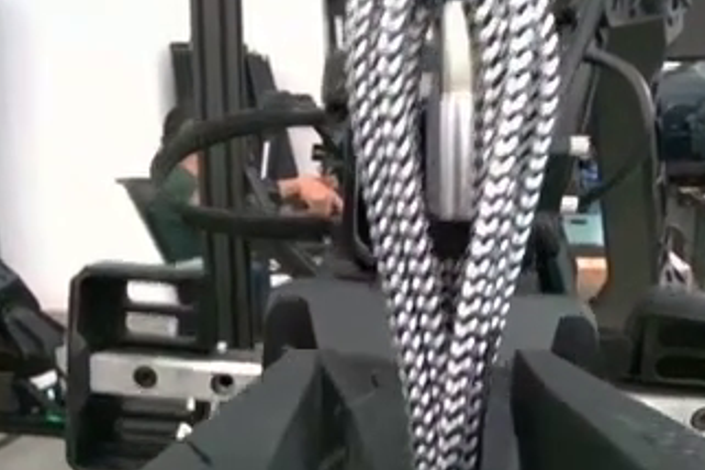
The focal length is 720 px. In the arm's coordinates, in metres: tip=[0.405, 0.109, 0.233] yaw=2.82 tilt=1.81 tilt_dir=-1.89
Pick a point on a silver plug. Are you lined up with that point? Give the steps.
Silver plug: pixel (451, 95)
Going straight down, the gripper lands at: (434, 386)
Error right in the image ≈ 0.001 m
Error up in the image ≈ -0.006 m (as if seen from straight overhead; perspective puts the point's pixel above the landing spot)
Image right, in the arm's axes = (cos(yaw), sin(yaw)) = (cos(2.82), sin(2.82)) = (-0.949, 0.316)
Image up, in the arm's axes = (-sin(yaw), cos(yaw)) = (-0.316, -0.949)
Move = error right * image right + error up * image up = 0.001 * (-0.949, 0.316) + (-0.006) * (-0.316, -0.949) = (0.001, 0.006) m
Target = tip + move = (0.405, 0.109) + (0.001, 0.006) = (0.406, 0.115) m
Length of the move = sqrt(0.001^2 + 0.006^2) = 0.006 m
Lined up (within 0.02 m)? 0.006 < 0.02, so yes
